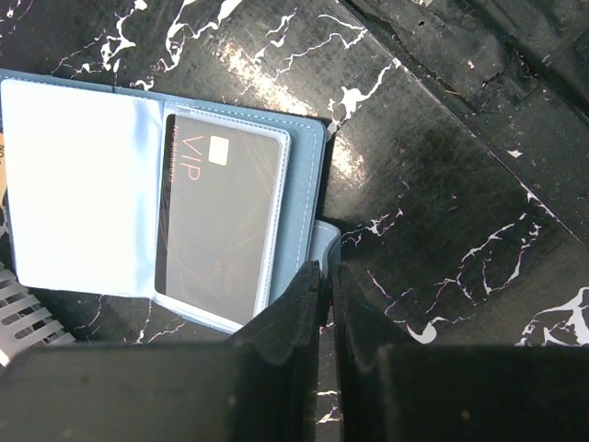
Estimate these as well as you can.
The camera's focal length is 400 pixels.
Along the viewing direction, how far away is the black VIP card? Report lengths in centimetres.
16.7 cm.

